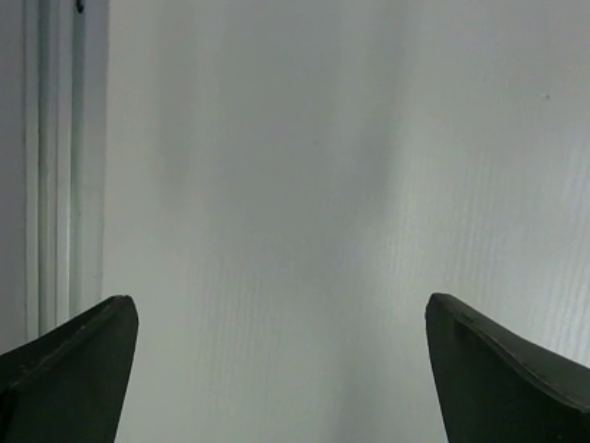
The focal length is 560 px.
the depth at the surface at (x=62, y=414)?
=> Around 9.8 centimeters
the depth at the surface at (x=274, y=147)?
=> Around 35.1 centimeters
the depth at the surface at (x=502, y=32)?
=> Around 33.2 centimeters
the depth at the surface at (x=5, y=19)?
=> Around 36.9 centimeters
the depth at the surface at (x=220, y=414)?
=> Around 38.1 centimeters
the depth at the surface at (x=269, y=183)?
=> Around 35.5 centimeters
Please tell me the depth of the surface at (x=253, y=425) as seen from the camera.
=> Around 38.0 centimeters
